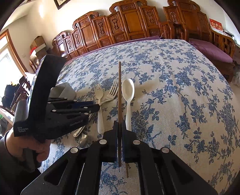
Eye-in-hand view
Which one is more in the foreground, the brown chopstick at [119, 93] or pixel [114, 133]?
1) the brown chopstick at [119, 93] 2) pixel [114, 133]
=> 2) pixel [114, 133]
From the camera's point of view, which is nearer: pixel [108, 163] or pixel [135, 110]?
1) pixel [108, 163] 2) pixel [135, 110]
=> 1) pixel [108, 163]
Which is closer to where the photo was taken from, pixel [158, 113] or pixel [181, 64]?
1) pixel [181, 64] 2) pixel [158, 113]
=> 2) pixel [158, 113]
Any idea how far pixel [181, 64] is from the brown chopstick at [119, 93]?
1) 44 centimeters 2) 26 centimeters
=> 2) 26 centimeters
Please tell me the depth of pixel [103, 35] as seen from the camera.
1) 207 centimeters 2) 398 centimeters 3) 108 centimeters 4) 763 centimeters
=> 3) 108 centimeters
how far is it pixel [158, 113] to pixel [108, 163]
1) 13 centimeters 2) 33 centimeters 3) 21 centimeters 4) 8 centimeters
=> 1) 13 centimeters
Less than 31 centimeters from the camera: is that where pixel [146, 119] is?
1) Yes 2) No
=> 1) Yes
